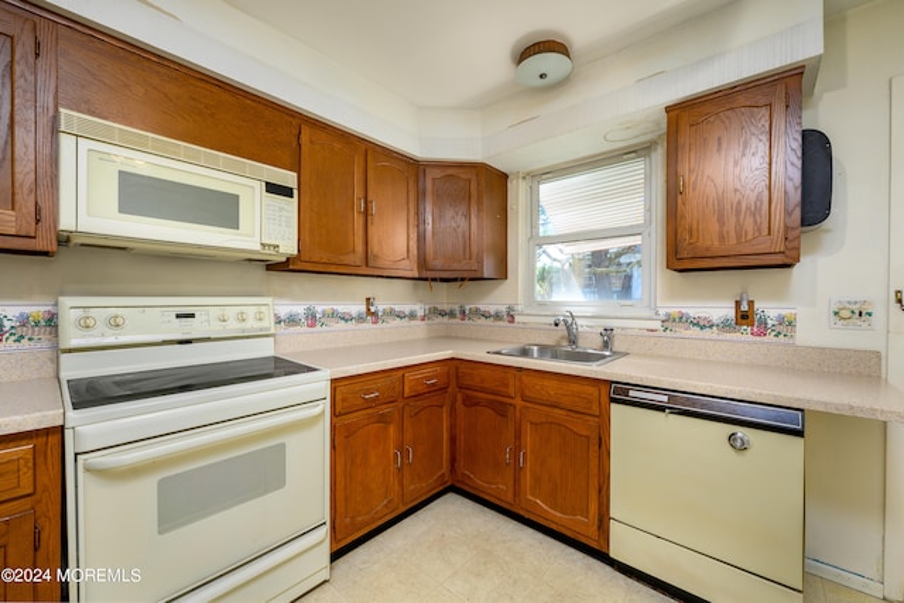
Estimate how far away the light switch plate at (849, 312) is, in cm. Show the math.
Edges: (829, 313), (874, 313)
Real size ≈ 18.7 cm
Size in the image = 874 − 829 = 45 px
Focal length ≈ 370 px
Distance = focal length × real size / size in the image = 370 × 18.7 / 45 = 153.8 cm
